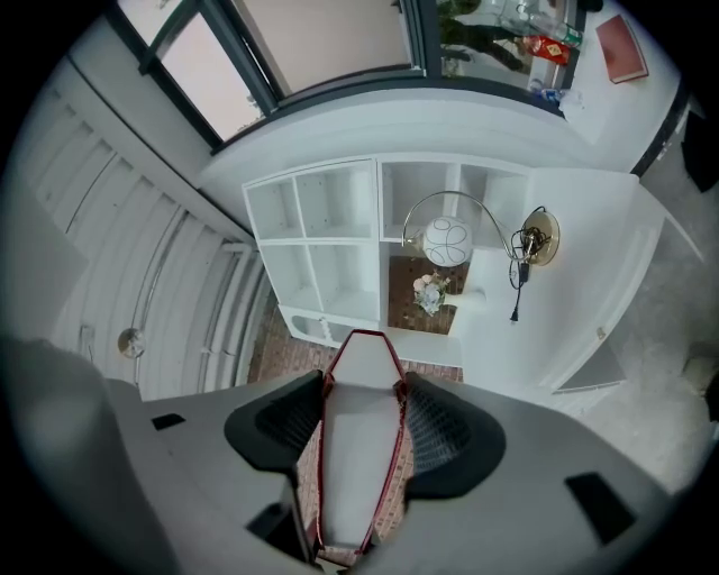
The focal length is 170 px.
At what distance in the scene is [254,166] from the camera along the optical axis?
2.804 feet

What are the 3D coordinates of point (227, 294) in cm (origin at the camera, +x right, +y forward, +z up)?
(-123.3, 131.8, -5.8)

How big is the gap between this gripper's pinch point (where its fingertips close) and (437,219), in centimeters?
43.5

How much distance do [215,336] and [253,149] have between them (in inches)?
58.86

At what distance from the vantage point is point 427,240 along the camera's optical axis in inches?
16.47

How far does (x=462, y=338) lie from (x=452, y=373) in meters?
0.346

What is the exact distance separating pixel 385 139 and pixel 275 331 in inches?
71.67

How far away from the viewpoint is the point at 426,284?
0.863 m

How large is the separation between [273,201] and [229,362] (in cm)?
148.6

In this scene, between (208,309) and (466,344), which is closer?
(466,344)

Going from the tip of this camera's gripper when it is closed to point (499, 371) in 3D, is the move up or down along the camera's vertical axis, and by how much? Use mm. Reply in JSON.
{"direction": "down", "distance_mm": 268}

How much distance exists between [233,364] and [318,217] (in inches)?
63.14

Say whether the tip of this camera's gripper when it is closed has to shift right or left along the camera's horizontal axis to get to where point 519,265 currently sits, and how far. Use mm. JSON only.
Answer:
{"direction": "right", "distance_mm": 543}

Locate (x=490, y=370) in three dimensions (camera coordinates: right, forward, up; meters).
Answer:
(0.546, 0.587, -0.350)

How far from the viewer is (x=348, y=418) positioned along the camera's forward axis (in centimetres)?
9.6

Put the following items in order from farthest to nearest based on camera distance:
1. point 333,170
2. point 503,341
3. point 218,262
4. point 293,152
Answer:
point 218,262
point 293,152
point 333,170
point 503,341

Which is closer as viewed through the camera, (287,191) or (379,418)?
(379,418)

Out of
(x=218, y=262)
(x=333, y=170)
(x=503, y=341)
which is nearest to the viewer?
(x=503, y=341)

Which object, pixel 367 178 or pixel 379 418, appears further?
pixel 367 178

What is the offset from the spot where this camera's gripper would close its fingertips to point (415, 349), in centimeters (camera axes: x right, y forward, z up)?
(35.1, 94.8, -35.0)

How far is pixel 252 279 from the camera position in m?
1.531

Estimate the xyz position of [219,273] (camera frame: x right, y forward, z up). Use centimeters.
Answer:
(-157.5, 155.3, 16.5)

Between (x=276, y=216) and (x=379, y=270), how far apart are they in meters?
0.714

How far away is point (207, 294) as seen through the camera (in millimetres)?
1418

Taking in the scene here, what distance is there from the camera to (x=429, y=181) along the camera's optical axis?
0.711 metres

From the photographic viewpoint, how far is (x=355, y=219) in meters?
0.906

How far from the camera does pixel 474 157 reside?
405 mm
